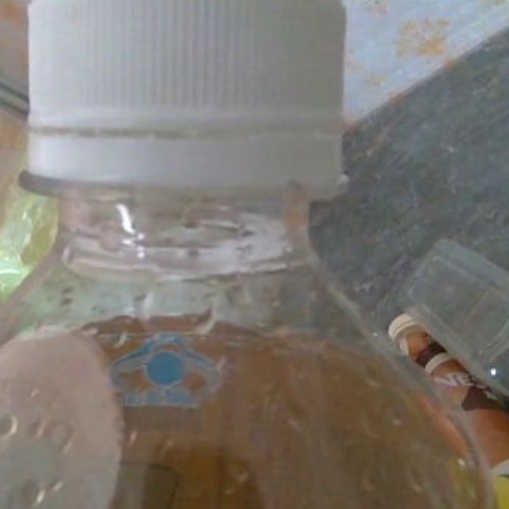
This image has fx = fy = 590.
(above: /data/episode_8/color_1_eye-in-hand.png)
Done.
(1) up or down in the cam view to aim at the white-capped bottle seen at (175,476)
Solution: In the camera picture, the jaws need to travel toward the white-capped bottle seen at (175,476) by going up.
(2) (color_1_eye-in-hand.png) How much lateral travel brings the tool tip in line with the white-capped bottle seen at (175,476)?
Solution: The lateral move that lines the hand up with the white-capped bottle seen at (175,476) is 1mm left.
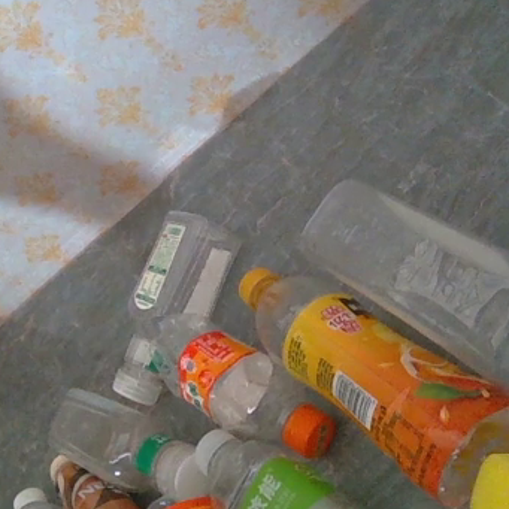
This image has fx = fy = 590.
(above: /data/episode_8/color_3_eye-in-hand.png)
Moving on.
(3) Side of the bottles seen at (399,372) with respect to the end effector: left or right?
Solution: In this image, the bottles seen at (399,372) sit on the gripper's right.
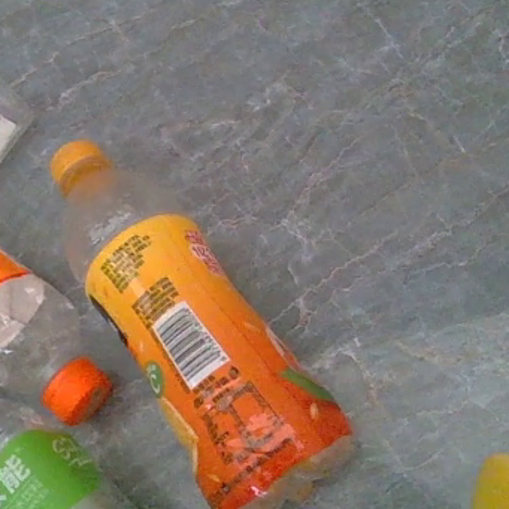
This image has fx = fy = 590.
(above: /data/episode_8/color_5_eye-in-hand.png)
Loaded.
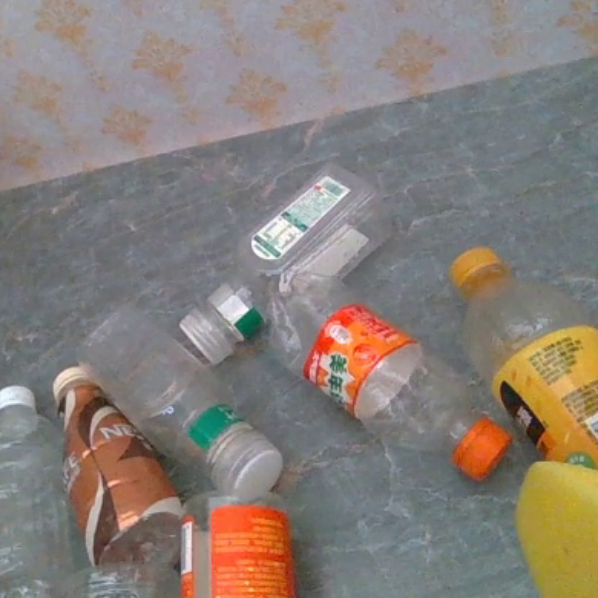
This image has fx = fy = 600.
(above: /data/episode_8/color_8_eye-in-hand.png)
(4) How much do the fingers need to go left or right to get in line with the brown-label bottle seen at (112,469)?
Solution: With respect to the gripper tips, the lateral displacement of the brown-label bottle seen at (112,469) is 61mm left.
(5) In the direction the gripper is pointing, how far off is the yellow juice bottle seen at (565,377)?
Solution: To be level with the yellow juice bottle seen at (565,377), the gripper must still advance 162mm.
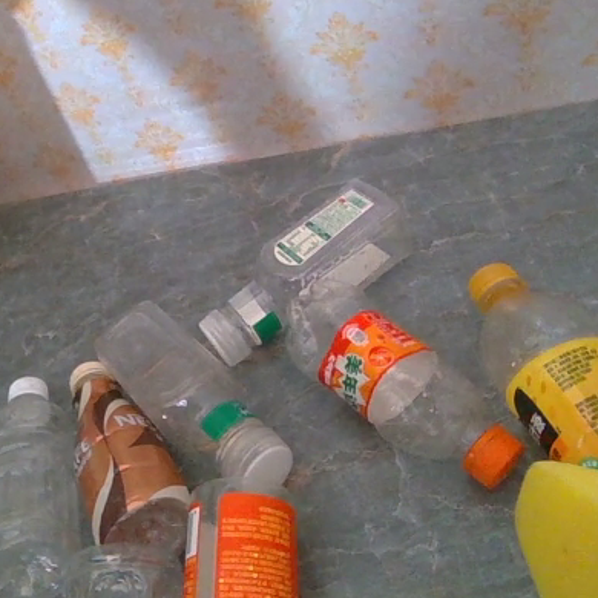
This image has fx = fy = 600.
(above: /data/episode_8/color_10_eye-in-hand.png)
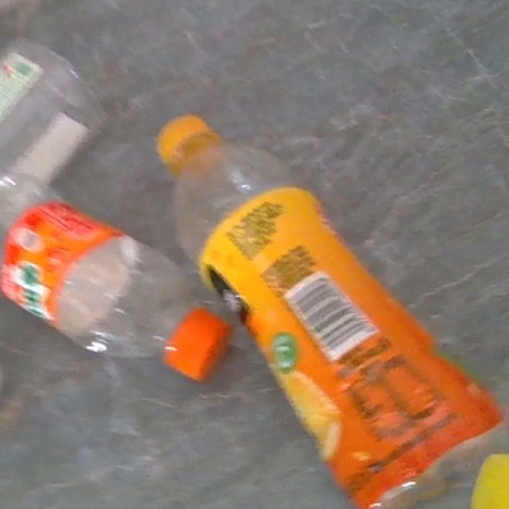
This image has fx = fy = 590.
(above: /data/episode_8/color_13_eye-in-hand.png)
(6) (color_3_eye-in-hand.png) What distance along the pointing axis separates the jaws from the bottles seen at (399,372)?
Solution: The forward offset of the bottles seen at (399,372) from the gripper's fingertips along the approach axis is 177mm.
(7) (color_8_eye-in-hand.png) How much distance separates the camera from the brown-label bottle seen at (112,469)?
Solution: In camera coordinates, the brown-label bottle seen at (112,469) has a depth of 346mm.
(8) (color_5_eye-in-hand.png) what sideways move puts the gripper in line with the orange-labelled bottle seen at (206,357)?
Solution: Laterally, the orange-labelled bottle seen at (206,357) lies away from the gripper tips by 10mm right.
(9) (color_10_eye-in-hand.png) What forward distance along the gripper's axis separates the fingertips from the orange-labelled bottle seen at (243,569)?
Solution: Along the tool axis, the orange-labelled bottle seen at (243,569) sits beyond the tool tip by 122mm.
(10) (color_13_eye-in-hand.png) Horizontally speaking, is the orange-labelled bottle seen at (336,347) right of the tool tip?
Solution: Yes.
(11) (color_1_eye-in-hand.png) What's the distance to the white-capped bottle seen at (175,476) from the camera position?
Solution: The white-capped bottle seen at (175,476) lies at roughly 58mm from the camera.
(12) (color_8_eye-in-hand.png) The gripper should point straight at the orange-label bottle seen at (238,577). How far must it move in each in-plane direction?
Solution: To line the gripper up with the orange-label bottle seen at (238,577), it should move 9mm right and 186mm down.
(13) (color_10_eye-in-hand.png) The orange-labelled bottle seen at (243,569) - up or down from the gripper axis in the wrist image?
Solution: For pointing at the orange-labelled bottle seen at (243,569), the required shift in the wrist image is down.
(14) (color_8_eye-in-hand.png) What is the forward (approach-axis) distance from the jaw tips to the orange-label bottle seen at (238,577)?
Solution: Looking down the gripper's axis, the fingertips are behind the orange-label bottle seen at (238,577) by 122mm.
